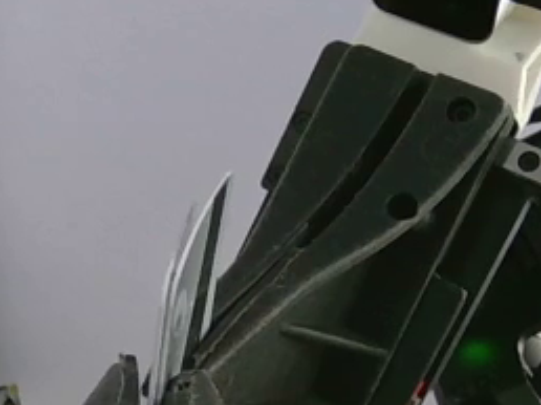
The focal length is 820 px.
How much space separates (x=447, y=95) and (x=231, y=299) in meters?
0.087

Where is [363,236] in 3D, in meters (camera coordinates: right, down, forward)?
(0.023, 0.009, 0.207)

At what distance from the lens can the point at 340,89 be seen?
23.8 cm

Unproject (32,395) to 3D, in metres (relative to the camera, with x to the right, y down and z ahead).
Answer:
(-0.245, 0.198, 0.816)

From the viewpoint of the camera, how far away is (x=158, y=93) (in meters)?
0.798

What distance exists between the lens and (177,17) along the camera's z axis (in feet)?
2.602

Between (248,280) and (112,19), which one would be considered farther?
(112,19)

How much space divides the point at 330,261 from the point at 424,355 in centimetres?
5.1

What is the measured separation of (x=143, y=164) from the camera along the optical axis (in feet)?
2.636

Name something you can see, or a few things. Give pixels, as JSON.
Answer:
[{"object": "card", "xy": [196, 271]}]

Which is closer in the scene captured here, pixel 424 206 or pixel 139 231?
pixel 424 206

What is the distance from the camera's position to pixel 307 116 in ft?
0.816

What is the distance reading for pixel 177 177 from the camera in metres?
0.807

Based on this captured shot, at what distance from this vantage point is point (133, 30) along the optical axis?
79.1 cm

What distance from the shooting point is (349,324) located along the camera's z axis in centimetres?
23.0

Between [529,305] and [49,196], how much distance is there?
0.564 meters
